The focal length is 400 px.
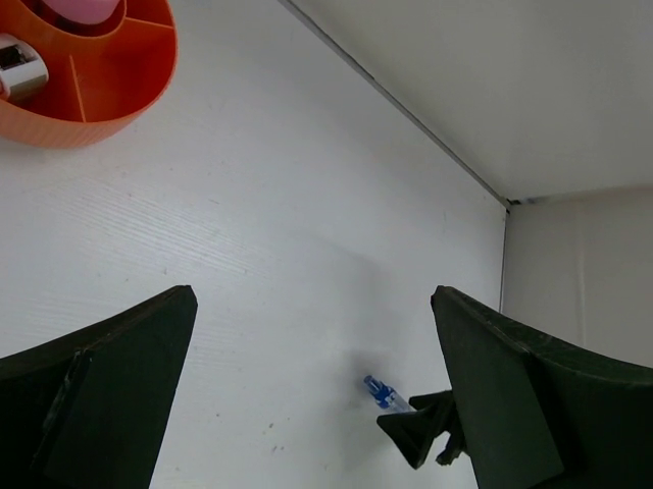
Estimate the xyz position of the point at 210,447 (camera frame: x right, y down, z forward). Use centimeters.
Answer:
(-11.7, 19.5, 39.1)

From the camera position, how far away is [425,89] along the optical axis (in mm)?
639

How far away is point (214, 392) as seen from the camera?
398mm

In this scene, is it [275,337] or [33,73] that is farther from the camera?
[275,337]

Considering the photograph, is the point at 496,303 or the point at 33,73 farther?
the point at 496,303

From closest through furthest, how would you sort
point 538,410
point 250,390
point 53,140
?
point 538,410 < point 53,140 < point 250,390

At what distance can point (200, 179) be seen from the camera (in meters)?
0.402

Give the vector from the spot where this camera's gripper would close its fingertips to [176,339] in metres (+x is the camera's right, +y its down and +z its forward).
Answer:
(-0.045, 0.014, -0.017)

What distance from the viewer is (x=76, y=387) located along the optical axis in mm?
81

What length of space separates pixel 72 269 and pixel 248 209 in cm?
17.9

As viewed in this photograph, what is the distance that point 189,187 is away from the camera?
1.288 ft

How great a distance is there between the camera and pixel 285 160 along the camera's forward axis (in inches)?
18.87

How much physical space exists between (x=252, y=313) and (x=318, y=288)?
0.102 metres

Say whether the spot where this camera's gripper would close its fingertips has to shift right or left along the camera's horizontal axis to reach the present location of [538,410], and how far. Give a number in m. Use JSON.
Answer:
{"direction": "right", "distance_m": 0.046}

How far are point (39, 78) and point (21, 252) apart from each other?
0.132 metres

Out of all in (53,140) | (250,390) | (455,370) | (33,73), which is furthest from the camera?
(250,390)

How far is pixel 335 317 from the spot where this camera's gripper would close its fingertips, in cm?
37.9

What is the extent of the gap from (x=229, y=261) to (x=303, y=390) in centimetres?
18.3

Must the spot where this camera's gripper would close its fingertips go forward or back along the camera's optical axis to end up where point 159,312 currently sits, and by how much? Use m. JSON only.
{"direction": "back", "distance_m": 0.029}

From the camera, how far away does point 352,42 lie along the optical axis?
22.72 inches

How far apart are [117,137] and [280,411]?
328 millimetres

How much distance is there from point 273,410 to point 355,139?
37.5cm

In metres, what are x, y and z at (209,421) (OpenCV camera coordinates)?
(-0.118, 0.169, 0.392)

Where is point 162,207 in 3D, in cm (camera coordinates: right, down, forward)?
(-15.6, -4.0, 37.3)

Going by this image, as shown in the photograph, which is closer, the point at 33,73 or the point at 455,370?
the point at 455,370

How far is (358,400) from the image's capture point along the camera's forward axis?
54.2 cm

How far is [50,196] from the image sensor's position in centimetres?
31.1
